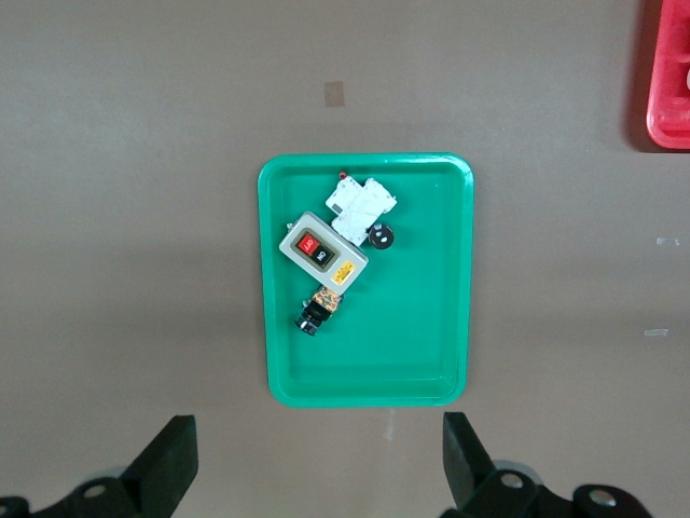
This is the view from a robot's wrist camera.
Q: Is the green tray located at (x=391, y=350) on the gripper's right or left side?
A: right
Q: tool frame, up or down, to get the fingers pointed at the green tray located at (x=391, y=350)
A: down
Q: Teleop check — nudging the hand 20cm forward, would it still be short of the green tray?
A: yep
